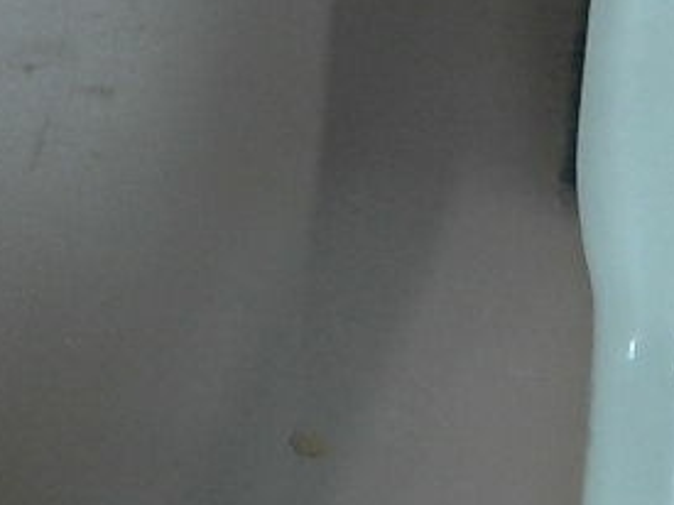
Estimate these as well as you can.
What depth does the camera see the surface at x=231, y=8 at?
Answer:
Around 28.9 centimeters.
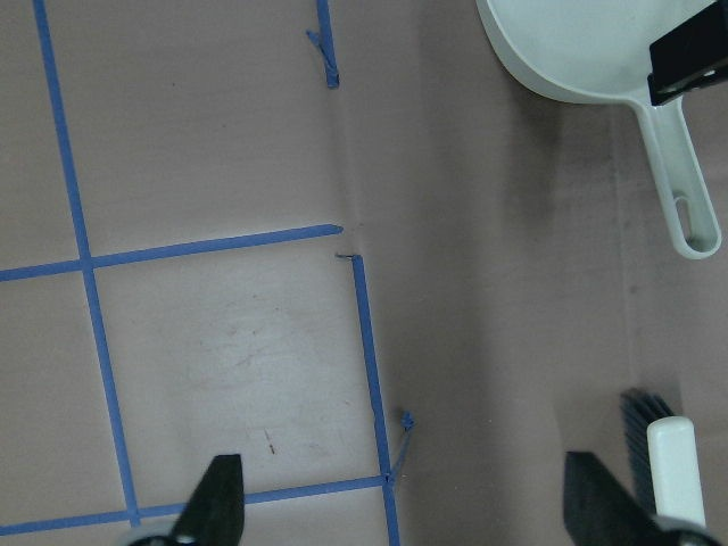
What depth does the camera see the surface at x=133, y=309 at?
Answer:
Around 47.5 centimeters.
